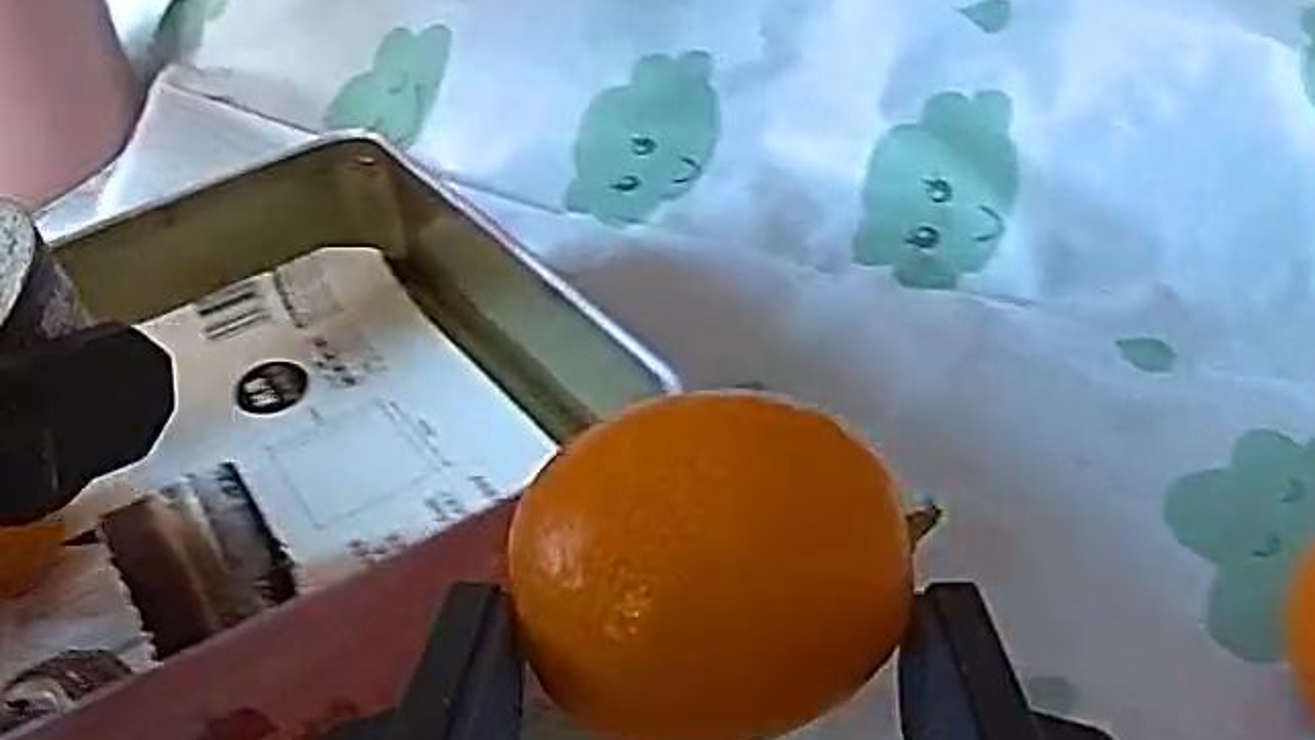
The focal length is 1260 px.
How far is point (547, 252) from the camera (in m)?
0.34
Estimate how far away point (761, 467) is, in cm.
11.3
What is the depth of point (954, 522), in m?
0.25
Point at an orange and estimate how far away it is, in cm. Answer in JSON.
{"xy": [704, 561], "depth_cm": 10.8}
